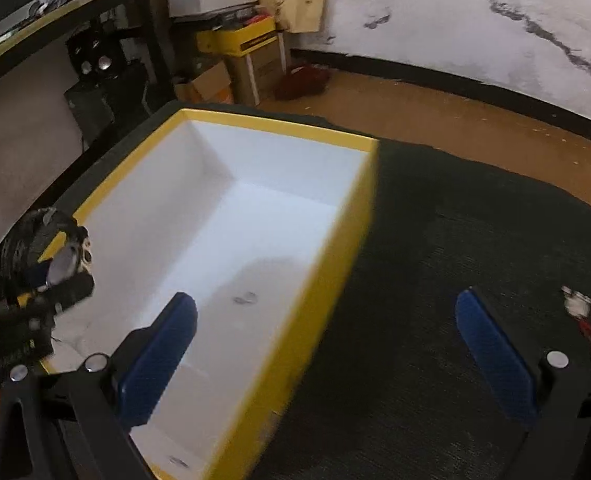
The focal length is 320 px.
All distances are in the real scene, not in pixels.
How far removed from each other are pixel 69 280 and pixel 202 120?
0.25 m

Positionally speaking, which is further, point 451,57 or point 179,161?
point 451,57

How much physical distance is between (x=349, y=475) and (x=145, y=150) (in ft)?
1.22

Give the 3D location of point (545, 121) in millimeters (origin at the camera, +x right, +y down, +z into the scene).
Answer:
(1182, -537, 1095)

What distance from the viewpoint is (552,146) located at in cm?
100.8

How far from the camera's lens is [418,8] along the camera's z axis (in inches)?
41.76

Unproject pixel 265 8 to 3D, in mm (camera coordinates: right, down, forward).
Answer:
(-162, -1017, 1149)

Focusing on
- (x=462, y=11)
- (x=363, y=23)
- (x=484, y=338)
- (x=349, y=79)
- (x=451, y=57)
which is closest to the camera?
(x=484, y=338)

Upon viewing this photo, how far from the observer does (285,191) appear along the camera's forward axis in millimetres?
381

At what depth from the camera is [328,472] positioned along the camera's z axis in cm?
20.7

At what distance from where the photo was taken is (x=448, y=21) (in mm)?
1037

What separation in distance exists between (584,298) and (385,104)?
1.25 m

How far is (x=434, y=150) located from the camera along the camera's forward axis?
413 mm

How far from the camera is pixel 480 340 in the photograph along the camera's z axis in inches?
3.49

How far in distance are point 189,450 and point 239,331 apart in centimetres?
12.7

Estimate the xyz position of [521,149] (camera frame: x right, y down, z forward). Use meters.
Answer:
(0.912, -0.349, 1.023)

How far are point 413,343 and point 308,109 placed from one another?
1.24m

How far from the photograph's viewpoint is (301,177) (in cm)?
34.6

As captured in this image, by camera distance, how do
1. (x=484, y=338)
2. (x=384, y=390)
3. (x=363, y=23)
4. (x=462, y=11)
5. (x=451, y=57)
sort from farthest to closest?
(x=363, y=23) > (x=451, y=57) > (x=462, y=11) > (x=384, y=390) > (x=484, y=338)

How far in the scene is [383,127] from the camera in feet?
3.89

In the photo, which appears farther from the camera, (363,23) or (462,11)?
(363,23)

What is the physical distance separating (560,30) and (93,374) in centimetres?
160.3

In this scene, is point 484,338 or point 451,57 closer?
point 484,338
